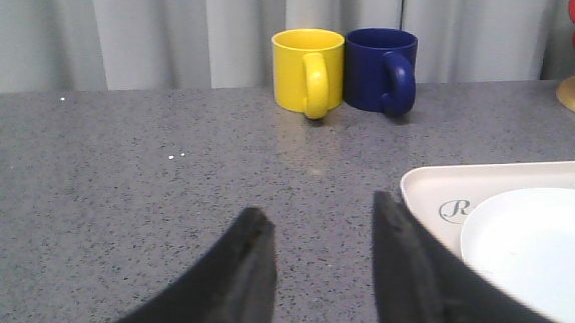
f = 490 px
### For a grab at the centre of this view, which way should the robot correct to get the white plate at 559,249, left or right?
right

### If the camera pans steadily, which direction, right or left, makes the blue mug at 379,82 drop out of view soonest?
left

